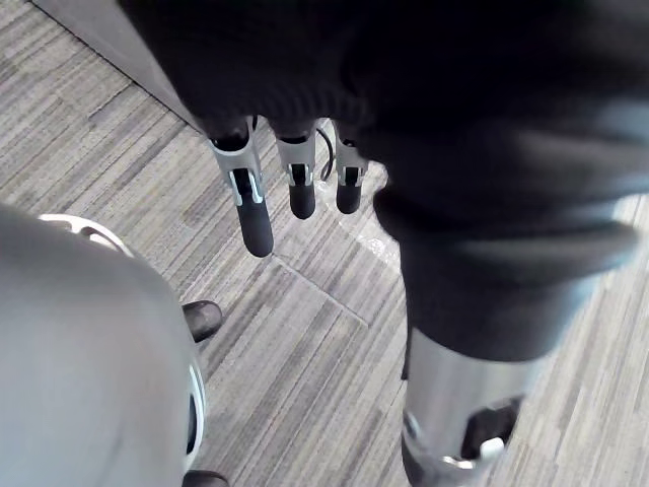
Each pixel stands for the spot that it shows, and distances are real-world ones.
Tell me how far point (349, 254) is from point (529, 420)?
656 mm

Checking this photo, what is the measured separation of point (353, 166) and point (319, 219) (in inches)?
20.06

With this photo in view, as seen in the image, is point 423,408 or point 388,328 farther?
point 388,328

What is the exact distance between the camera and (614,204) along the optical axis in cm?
7.1

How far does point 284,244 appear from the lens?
63.9 centimetres

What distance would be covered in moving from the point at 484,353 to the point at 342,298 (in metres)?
0.596

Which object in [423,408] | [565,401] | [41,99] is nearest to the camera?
[423,408]

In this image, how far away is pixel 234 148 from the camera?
11.7 centimetres

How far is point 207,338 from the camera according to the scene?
0.576 m

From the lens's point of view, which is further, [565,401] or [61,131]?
[565,401]

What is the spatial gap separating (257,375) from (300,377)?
0.284 ft

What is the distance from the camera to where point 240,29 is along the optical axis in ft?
0.202

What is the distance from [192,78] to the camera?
0.239 feet

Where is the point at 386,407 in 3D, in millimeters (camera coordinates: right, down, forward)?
(119, 337, 669)

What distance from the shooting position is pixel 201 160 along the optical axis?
0.618 m

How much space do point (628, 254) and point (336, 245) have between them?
0.606 m

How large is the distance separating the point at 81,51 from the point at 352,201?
2.423ft

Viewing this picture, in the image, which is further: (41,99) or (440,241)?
(41,99)

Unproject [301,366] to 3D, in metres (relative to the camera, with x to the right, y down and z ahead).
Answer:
(-0.062, 0.231, 0.621)

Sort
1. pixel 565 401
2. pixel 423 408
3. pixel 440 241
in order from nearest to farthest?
pixel 440 241 < pixel 423 408 < pixel 565 401

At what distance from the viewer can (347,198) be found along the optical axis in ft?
0.603

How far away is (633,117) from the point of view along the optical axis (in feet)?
0.159

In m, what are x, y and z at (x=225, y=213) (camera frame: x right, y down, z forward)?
(-0.215, -0.079, 0.616)
